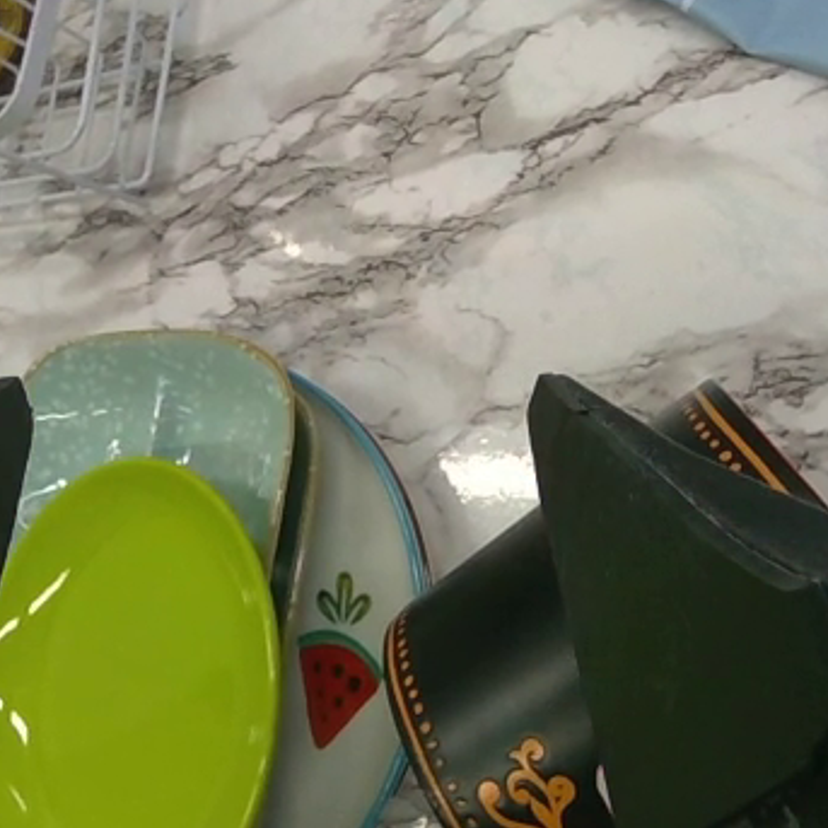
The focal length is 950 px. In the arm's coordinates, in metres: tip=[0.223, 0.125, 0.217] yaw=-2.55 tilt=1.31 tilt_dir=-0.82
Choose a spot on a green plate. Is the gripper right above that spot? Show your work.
Green plate: at (126, 694)
Where the gripper would land: (607, 540)
Error right in the image ≈ -0.148 m
Error up in the image ≈ -0.046 m
Image right, in the arm's axes = (cos(yaw), sin(yaw)) = (cos(-2.55), sin(-2.55)) = (-0.830, -0.558)
Image up, in the arm's axes = (-sin(yaw), cos(yaw)) = (0.558, -0.830)
Move = error right × image right + error up × image up = -0.148 × (-0.830, -0.558) + (-0.046) × (0.558, -0.830) = (0.097, 0.121) m
Goal = tip + move = (0.223, 0.125) + (0.097, 0.121) = (0.320, 0.246) m
Distance to move = √(0.097² + 0.121²) = 0.155 m
Lined up (within 0.02 m)? 0.155 ≥ 0.02, so no
